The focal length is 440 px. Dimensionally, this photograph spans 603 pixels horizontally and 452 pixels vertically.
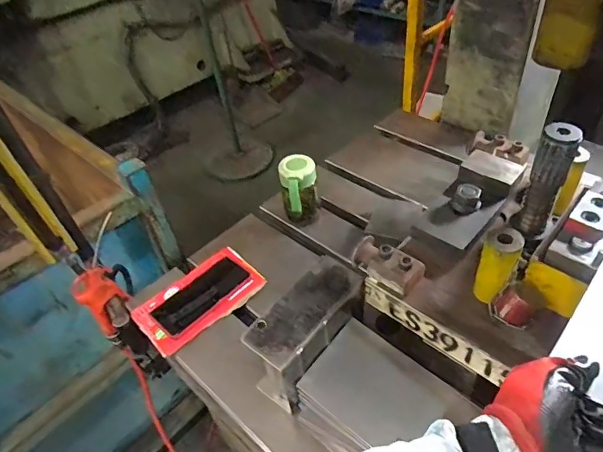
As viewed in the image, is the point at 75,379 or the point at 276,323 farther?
the point at 75,379

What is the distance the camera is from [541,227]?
54.4 cm

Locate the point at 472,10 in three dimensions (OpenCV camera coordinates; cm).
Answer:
(34.6, -43.7, 87.1)

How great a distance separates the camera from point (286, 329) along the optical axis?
1.785 feet

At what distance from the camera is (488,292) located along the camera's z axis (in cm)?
51.2

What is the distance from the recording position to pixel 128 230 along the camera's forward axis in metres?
1.052

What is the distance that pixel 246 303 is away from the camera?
29.29 inches

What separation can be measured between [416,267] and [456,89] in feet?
2.040

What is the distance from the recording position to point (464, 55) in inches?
36.91

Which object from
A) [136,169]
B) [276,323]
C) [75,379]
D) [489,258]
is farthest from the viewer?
[75,379]

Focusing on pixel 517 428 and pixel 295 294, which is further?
pixel 295 294

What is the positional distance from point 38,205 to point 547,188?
0.647m

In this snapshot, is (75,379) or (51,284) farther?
(75,379)

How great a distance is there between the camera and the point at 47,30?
93.35 inches

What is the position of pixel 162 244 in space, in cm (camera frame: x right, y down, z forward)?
(-35.6, 4.8, 115.7)

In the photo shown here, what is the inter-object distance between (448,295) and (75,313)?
89.4 cm

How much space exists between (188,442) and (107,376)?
58.9 cm

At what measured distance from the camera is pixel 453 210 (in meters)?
0.625

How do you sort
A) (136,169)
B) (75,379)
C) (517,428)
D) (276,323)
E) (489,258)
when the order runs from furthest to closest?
(75,379) > (136,169) > (276,323) > (489,258) > (517,428)

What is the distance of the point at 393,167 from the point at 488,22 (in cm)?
35.1

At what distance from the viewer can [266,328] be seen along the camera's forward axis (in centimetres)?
54.7

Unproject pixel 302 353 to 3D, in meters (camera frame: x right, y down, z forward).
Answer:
(0.002, 0.154, 0.529)

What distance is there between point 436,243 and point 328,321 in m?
0.180
